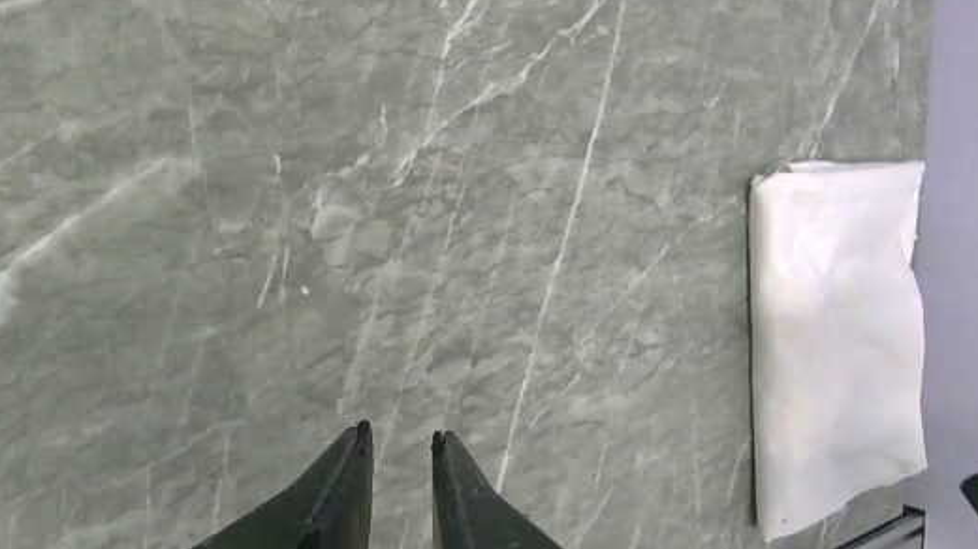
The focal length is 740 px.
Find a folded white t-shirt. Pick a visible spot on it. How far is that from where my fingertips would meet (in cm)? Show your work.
Where the fingertips would meet: at (400, 445), depth ~ 14.9 cm
Folded white t-shirt: at (837, 335), depth ~ 53.5 cm
Ahead = object depth - fingertip depth = 53.5 - 14.9 = 38.6 cm
Right of the fingertips ~ 30.5 cm
Down from the fingertips ~ -3.4 cm
Straight-line distance = sqrt(ahead**2 + right**2 + down**2) = sqrt(38.6**2 + 30.5**2 + (-3.4)**2) = 49.3 cm
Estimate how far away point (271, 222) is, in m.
0.317
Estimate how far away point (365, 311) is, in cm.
34.8
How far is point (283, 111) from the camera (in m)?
0.315
